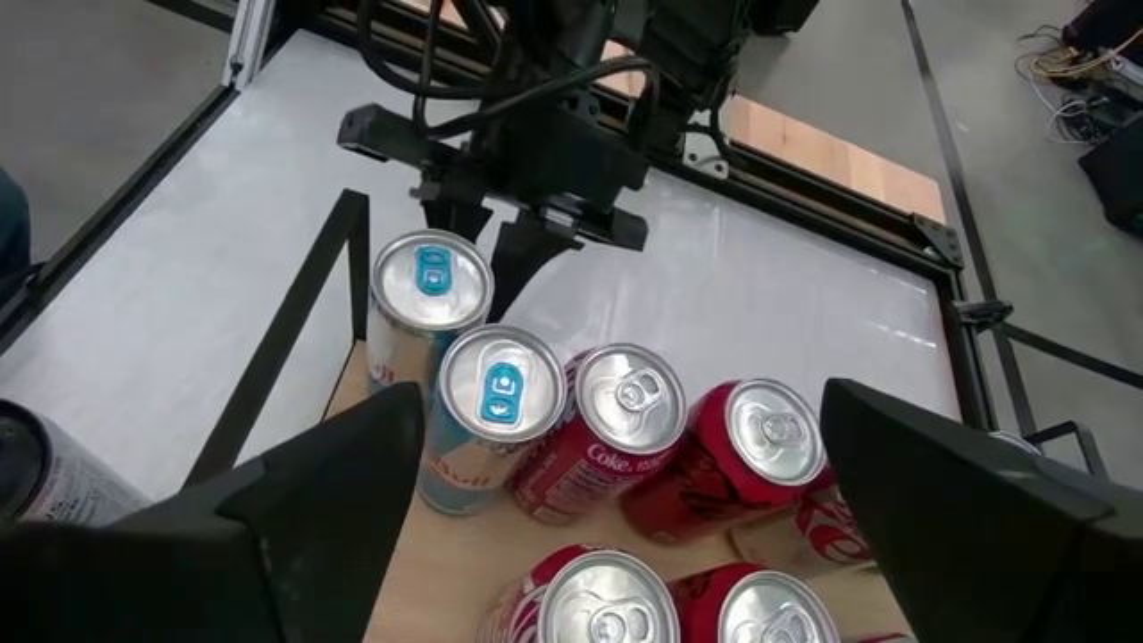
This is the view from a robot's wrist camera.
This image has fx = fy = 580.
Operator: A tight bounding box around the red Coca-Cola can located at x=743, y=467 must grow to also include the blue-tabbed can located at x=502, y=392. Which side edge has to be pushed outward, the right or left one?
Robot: left
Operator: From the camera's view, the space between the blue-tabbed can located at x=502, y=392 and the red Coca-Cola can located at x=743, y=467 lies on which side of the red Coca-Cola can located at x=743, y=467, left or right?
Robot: left
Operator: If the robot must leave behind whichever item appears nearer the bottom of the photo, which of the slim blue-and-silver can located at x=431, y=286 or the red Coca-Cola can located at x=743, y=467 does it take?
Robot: the slim blue-and-silver can
